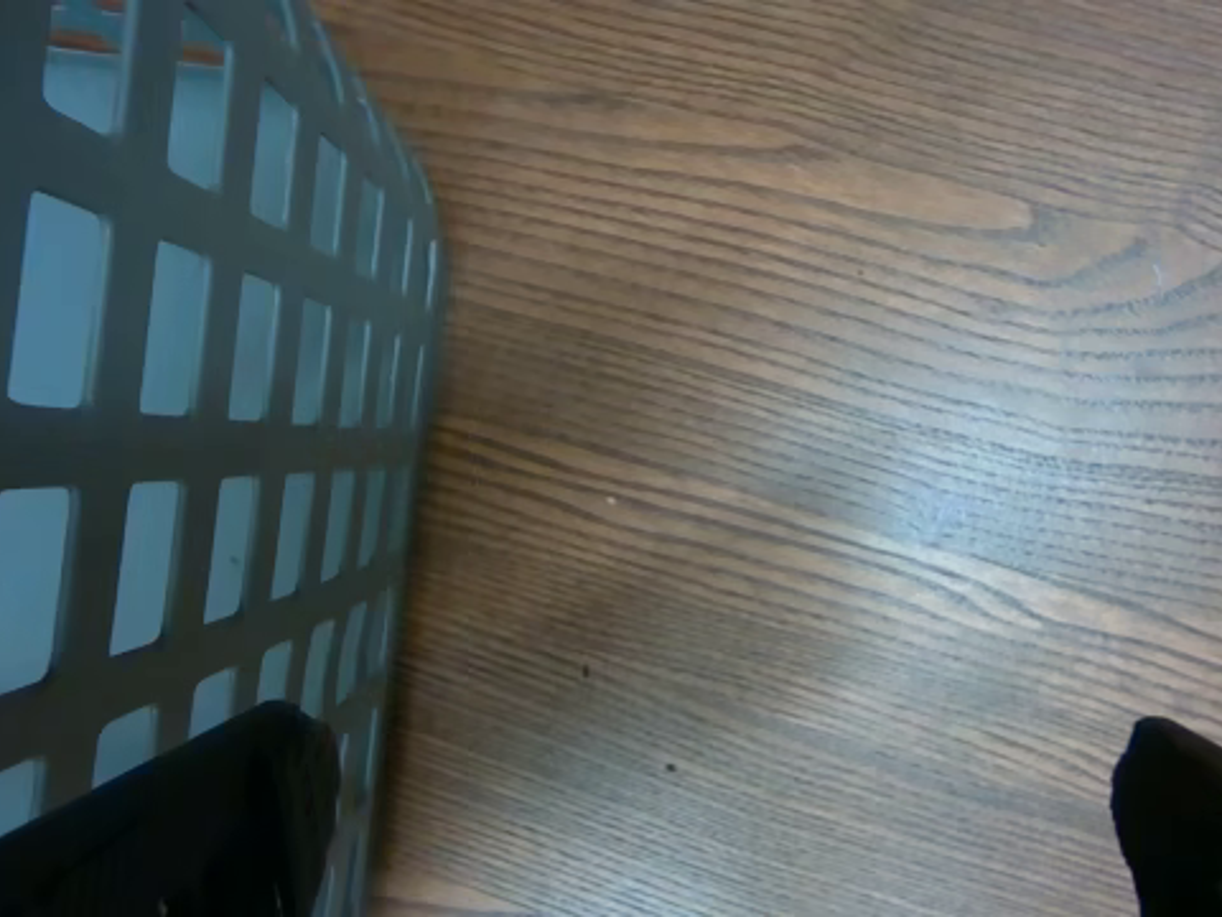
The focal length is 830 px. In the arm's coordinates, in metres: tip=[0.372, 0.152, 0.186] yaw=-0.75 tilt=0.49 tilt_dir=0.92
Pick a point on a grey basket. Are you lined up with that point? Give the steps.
Grey basket: at (98, 513)
Where the gripper would land: (742, 573)
Error right in the picture ≈ -0.091 m
Error up in the picture ≈ 0.026 m
Picture right, in the arm's axes = (cos(yaw), sin(yaw)) = (cos(-0.75), sin(-0.75)) = (0.732, -0.682)
Picture up, in the arm's axes = (-sin(yaw), cos(yaw)) = (0.682, 0.732)
Move = error right × picture right + error up × picture up = -0.091 × (0.732, -0.682) + 0.026 × (0.682, 0.732) = (-0.049, 0.081) m
Goal = tip + move = (0.372, 0.152) + (-0.049, 0.081) = (0.323, 0.233) m
Distance to move = √((-0.049)² + 0.081²) = 0.095 m
Lined up (within 0.02 m)? 0.095 ≥ 0.02, so no
